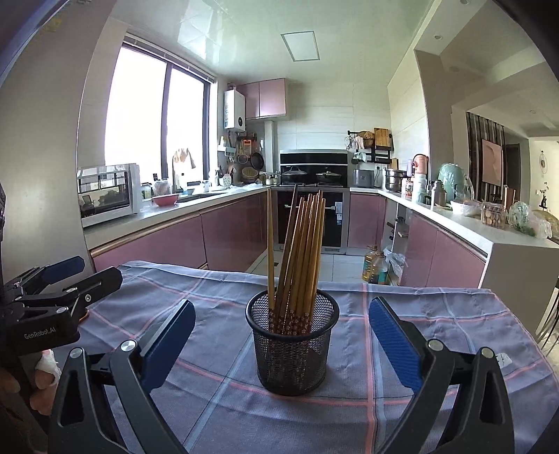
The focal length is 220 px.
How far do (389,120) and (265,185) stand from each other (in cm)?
192.4

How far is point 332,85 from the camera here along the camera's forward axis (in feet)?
7.602

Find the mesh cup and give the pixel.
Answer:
(292, 349)

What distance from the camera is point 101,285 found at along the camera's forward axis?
0.207m

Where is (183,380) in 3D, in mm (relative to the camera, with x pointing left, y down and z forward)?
(116, 165, 197)

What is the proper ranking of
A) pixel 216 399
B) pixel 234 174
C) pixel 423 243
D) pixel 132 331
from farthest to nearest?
pixel 234 174, pixel 423 243, pixel 132 331, pixel 216 399

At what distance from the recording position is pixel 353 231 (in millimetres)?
2340

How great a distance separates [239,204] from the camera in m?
1.718

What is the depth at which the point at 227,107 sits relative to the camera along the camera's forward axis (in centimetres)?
218.9

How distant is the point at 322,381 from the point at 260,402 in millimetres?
75

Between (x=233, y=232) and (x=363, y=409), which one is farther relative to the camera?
(x=233, y=232)

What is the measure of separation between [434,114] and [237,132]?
7.602 feet

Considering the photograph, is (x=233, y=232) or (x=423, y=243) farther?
(x=233, y=232)

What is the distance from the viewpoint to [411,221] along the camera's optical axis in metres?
1.163

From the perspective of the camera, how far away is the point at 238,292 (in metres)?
0.390

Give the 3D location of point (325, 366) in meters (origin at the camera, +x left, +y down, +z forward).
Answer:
(-0.048, 0.136, 0.203)

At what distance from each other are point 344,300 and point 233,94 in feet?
8.809

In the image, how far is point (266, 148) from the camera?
277.6cm
